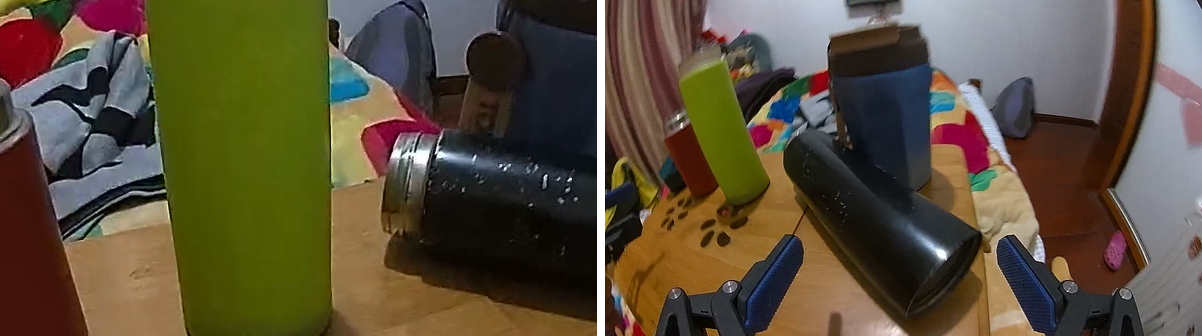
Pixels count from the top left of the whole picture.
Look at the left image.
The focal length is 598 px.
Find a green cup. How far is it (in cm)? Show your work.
Location: (241, 129)
Endpoints: (158, 123), (330, 114)
Size in pixels = √((330 − 158)² + (123 − 114)²) = 172 px
Physical size ≈ 6.0 cm
Depth = focal length × physical size ÷ size in pixels = 598 × 6.0 ÷ 172 = 20.9 cm
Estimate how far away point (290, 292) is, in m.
0.229
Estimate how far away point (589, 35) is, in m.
0.241
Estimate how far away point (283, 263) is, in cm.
22.1
